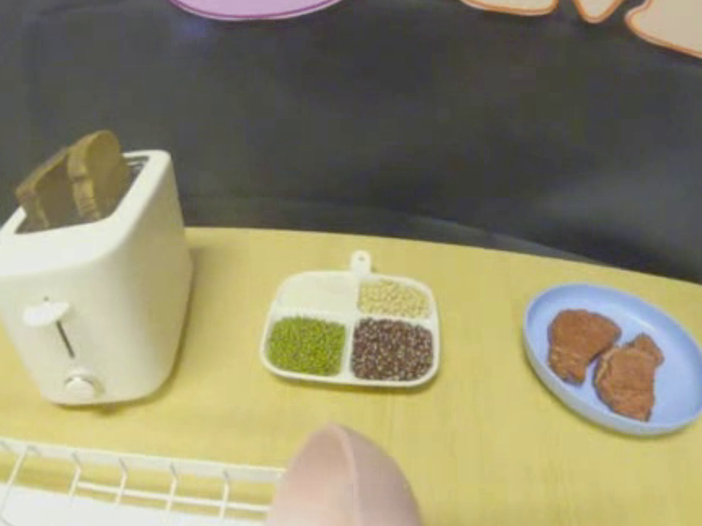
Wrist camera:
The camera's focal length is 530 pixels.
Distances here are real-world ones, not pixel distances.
| pixel (657, 105) ↔ pixel (326, 153) distance | 428 millimeters |
| pixel (344, 181) camera depth | 722 millimeters |
| depth of pixel (657, 105) | 570 millimeters |
| pixel (364, 210) z-depth | 744 millimeters |
